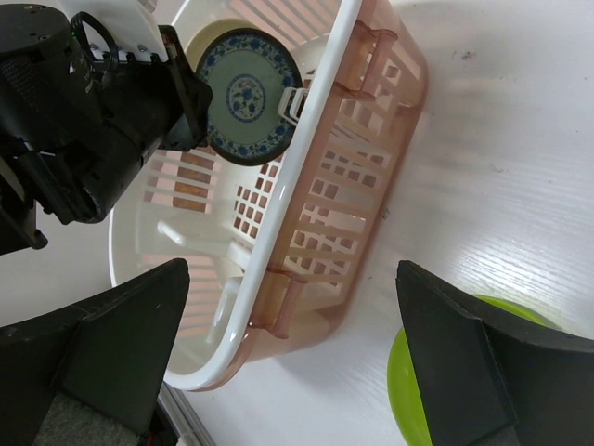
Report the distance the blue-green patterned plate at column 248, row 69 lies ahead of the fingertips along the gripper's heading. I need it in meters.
0.251m
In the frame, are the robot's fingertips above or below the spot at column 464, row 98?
below
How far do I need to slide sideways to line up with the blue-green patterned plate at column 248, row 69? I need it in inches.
left 2.0in
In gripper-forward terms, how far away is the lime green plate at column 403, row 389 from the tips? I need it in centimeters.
1.1cm
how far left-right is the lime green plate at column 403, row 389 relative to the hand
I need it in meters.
right 0.093m
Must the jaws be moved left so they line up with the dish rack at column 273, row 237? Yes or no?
yes
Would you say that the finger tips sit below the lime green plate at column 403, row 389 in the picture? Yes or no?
no
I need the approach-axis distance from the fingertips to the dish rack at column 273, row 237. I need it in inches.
2.8in
